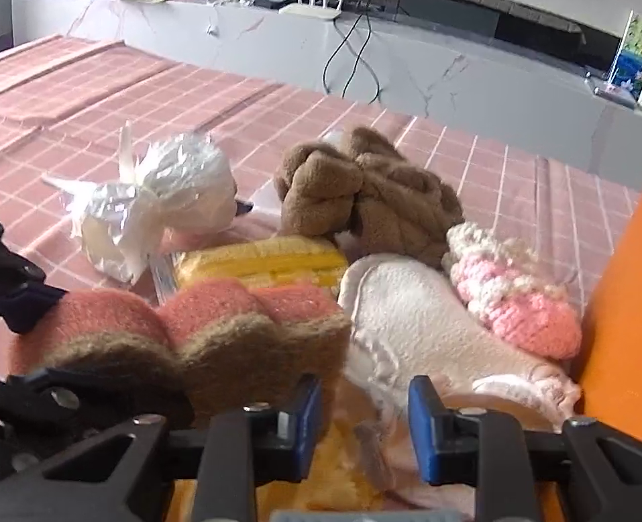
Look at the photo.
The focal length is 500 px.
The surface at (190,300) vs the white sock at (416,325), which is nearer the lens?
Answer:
That's the surface at (190,300).
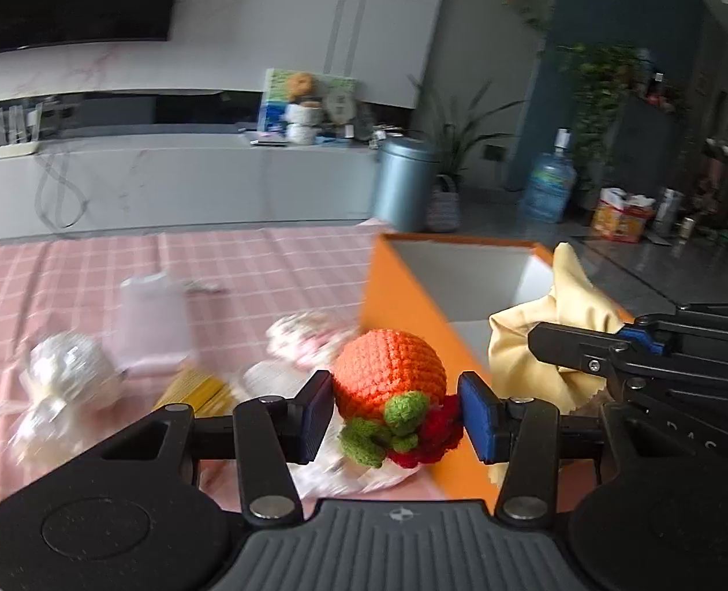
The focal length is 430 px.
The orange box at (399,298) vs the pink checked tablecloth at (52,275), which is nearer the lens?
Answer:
That's the orange box.
